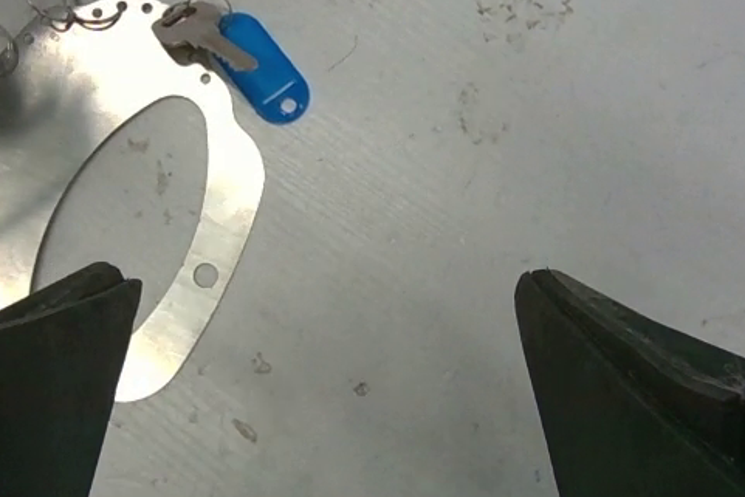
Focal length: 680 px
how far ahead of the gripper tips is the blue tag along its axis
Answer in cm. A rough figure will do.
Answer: 11cm
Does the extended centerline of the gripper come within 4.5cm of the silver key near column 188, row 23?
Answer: no
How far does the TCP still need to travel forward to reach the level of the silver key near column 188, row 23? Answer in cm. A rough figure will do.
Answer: 14cm
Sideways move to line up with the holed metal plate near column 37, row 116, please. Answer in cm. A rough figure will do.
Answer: 11cm left
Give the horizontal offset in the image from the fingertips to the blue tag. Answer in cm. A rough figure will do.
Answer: 2cm left
